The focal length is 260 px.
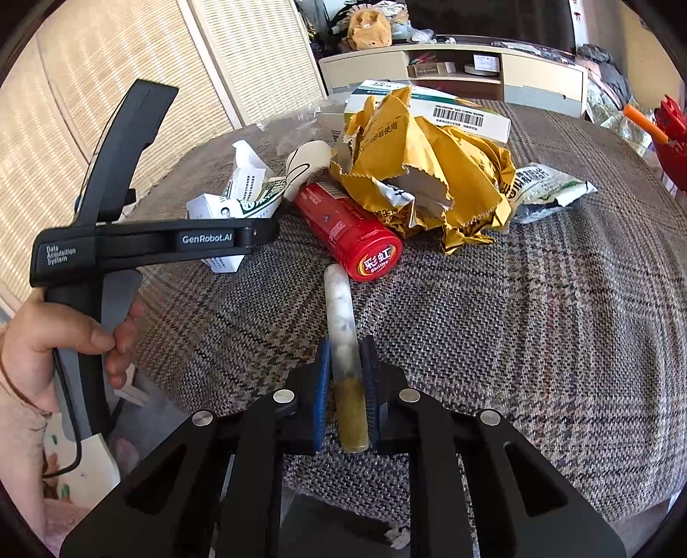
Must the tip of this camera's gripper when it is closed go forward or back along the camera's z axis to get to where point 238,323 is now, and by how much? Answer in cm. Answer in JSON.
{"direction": "forward", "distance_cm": 2.9}

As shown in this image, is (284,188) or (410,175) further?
(284,188)

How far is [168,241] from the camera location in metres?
0.101

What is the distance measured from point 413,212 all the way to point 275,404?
4.22 inches

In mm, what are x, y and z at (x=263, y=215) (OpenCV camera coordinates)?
(-60, -51, 190)

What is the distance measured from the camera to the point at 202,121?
59.9 centimetres

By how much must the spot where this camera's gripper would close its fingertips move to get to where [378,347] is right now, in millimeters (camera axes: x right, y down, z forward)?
(16, -5, -3)

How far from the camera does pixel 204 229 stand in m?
0.115

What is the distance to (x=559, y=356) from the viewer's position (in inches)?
3.68

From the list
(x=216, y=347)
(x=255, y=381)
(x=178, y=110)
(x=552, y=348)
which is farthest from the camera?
(x=178, y=110)

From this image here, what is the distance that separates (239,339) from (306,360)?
4.9cm

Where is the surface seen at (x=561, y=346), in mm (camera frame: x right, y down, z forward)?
(109, 32, 96)

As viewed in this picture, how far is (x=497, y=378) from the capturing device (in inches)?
3.93

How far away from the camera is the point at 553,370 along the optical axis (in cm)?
9.1

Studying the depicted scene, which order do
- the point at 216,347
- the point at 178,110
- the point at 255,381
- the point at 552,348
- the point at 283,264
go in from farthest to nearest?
the point at 178,110
the point at 283,264
the point at 216,347
the point at 255,381
the point at 552,348

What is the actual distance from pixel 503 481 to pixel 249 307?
0.529 feet

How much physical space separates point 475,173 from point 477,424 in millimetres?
101

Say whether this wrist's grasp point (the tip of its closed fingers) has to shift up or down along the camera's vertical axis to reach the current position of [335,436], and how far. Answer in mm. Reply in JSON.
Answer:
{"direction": "down", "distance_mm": 32}

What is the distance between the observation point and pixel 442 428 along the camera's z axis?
6.0cm

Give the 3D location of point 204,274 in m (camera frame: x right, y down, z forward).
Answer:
(-0.116, -0.006, 0.200)

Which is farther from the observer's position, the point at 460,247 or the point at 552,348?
the point at 460,247

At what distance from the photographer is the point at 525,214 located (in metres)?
0.130

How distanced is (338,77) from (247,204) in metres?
1.490

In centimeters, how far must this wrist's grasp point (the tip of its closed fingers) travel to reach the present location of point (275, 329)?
4.5

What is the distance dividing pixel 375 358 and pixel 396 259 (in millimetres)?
67

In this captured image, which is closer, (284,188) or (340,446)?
(340,446)

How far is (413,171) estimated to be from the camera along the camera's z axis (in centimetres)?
10.5
